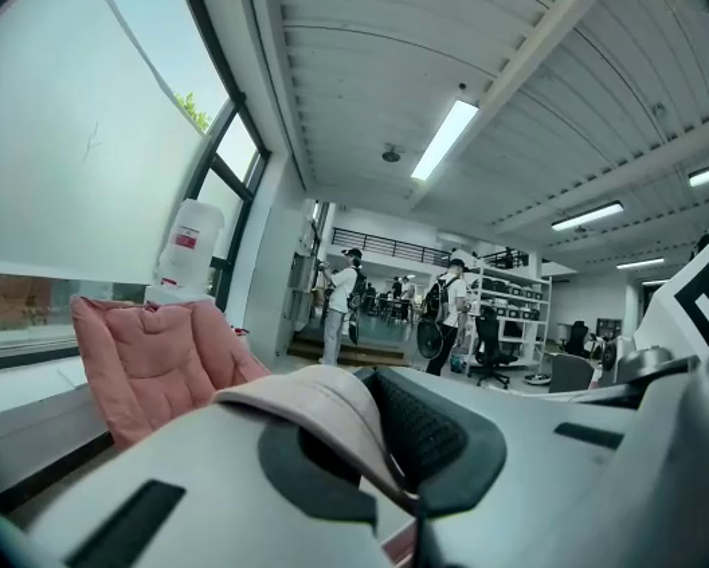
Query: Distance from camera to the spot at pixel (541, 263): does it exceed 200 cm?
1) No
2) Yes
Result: 2
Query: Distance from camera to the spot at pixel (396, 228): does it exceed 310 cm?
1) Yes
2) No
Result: 1
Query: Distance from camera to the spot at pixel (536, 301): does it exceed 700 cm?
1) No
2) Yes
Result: 1
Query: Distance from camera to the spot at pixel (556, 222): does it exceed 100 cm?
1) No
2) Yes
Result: 2
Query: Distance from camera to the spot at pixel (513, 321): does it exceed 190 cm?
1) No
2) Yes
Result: 2
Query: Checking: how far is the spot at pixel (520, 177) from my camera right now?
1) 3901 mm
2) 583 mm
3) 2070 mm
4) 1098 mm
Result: 3
